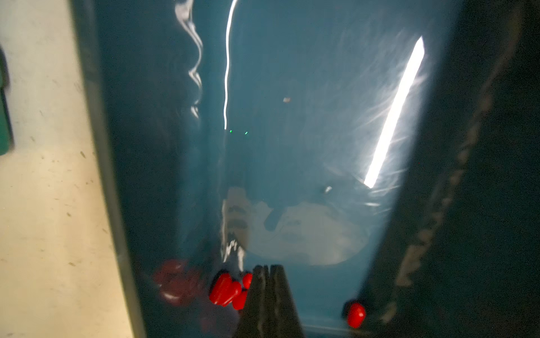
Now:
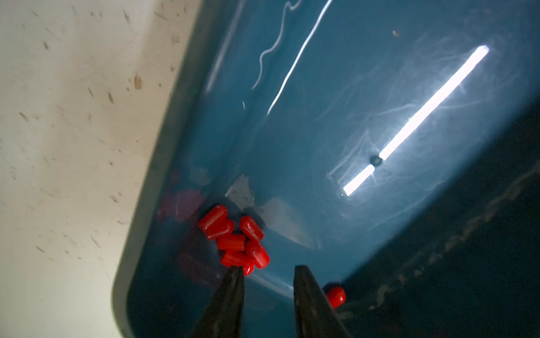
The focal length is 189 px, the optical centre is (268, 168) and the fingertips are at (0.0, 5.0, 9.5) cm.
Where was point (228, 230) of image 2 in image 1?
[237, 292]
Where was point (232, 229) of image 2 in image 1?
[240, 289]
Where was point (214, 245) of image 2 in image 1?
[232, 306]
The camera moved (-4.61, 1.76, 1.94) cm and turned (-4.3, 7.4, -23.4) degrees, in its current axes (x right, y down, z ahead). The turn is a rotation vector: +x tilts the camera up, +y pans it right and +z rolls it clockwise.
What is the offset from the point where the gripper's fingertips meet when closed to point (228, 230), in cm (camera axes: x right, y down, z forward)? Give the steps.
Match in image 1: (237, 292)
Lens distortion: small
Corrected for the turn = (237, 292) rotated by (4.3, -7.4, 23.4) degrees = (169, 251)
Parallax in x = 169 - 228 = -59 px
Pixels from centre = 169 - 268 = -99 px
Depth = (focal length * move right - pixels from centre * move ahead) / parallax = (189 * (-4.61) - (-99) * 1.94) / (-59) = (-871.29 - (-192.06)) / (-59) = -679.23 / (-59) = 11.5 cm
Right of the camera ≈ -2.4 cm
Down from the camera ≈ 3.6 cm
Offset = (right, down, depth) - fingertips = (-2.4, 3.6, 11.5) - (0.0, 5.0, 9.5) = (-2.4, -1.4, 2.0) cm
Between the fingers? no
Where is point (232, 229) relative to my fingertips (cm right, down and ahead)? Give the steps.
Match in image 1: (240, 289)
Lens distortion: small
Corrected for the turn = (240, 289) rotated by (4.3, -7.4, 23.4) degrees = (173, 249)
Parallax in x = 173 - 232 = -59 px
Pixels from centre = 173 - 268 = -95 px
Depth = (focal length * move right - pixels from centre * move ahead) / parallax = (189 * (-4.61) - (-95) * 1.94) / (-59) = (-871.29 - (-184.3)) / (-59) = -686.99 / (-59) = 11.6 cm
Right of the camera ≈ -2.2 cm
Down from the camera ≈ 3.5 cm
Offset = (right, down, depth) - fingertips = (-2.2, 3.5, 11.6) - (0.0, 5.0, 9.5) = (-2.2, -1.5, 2.1) cm
Between the fingers? no
